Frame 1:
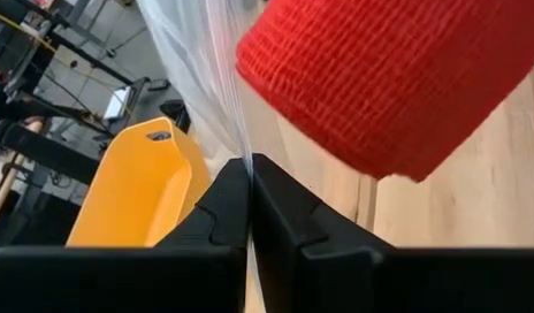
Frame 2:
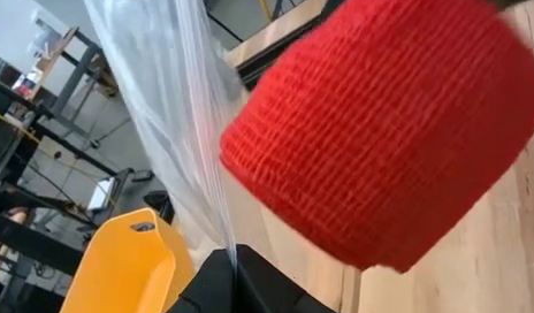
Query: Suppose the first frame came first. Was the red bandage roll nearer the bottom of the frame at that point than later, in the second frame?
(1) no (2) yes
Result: 1
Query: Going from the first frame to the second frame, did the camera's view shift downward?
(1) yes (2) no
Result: 2
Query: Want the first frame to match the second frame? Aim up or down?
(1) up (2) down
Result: 1
